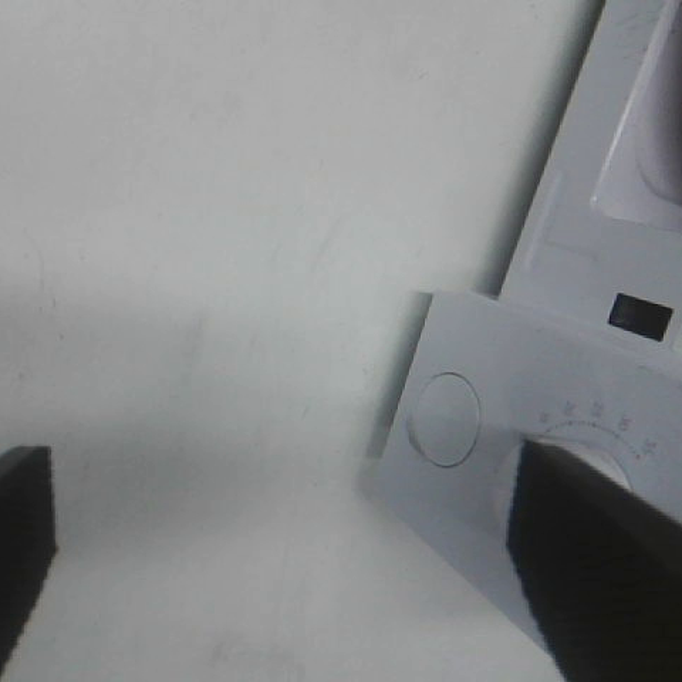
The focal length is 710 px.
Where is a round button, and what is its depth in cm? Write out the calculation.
Pixel: (446, 418)
Opposite edges: (425, 458), (468, 384)
Apparent span = √((468 - 425)² + (458 - 384)²) = 86 px
True span ≈ 3.6 cm
Depth = focal length · true span / apparent span = 710 · 3.6 / 86 = 29.7 cm
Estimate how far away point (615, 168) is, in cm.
25.2
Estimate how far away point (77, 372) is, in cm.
25.2
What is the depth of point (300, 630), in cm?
33.1
